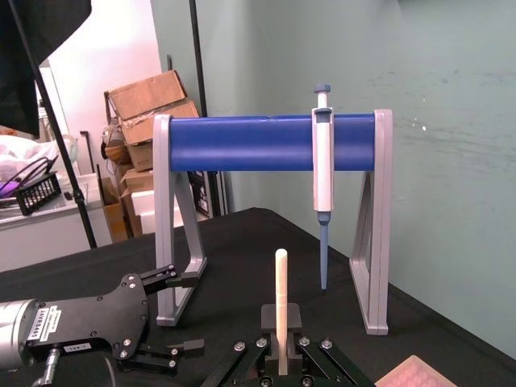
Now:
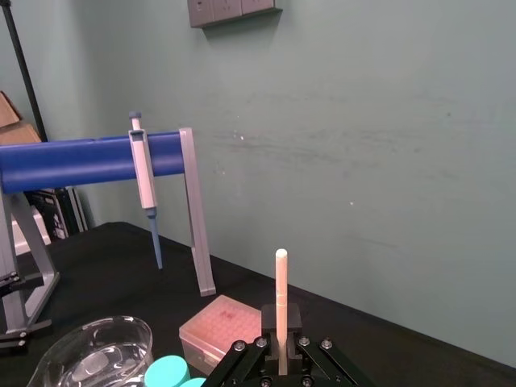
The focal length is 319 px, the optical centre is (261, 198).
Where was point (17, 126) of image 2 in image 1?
[182, 102]
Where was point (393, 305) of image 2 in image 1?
out of view
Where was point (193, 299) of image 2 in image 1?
[356, 334]
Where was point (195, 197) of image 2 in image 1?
[383, 204]
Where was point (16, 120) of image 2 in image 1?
[182, 97]
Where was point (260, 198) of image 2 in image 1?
[436, 208]
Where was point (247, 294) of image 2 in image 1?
[435, 350]
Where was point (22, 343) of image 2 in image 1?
[172, 363]
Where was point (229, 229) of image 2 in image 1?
hidden
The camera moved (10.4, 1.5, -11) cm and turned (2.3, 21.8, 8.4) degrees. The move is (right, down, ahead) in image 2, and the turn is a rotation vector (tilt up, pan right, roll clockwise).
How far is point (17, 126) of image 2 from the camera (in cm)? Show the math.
In image 1: (182, 102)
Lens distortion: small
Without the rotation = (182, 102) rotated by (-2.3, -21.8, -8.4) degrees = (18, 123)
Shift in y = 123 - 126 = -3 px, too small to triangulate
Depth by eye ≈ 150.9 cm
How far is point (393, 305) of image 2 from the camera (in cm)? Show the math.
In image 1: out of view, so can't triangulate
Depth by eye ≈ 75.8 cm
